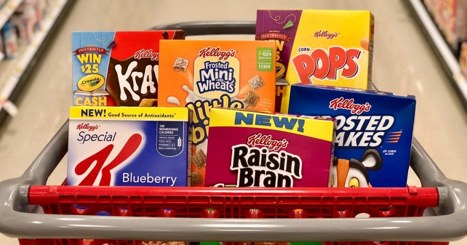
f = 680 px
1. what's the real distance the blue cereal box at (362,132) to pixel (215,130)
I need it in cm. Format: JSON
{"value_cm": 23.3}
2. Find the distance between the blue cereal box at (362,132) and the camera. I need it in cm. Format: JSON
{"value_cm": 107.5}
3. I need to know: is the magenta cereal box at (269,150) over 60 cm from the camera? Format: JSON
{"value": true}
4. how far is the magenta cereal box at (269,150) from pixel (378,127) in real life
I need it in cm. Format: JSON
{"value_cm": 17.6}
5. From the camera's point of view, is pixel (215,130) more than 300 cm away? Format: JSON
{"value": false}
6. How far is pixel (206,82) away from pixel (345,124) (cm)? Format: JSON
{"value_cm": 24.5}
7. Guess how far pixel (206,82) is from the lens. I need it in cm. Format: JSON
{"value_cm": 115.0}
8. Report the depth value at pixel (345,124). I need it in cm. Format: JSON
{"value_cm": 107.7}
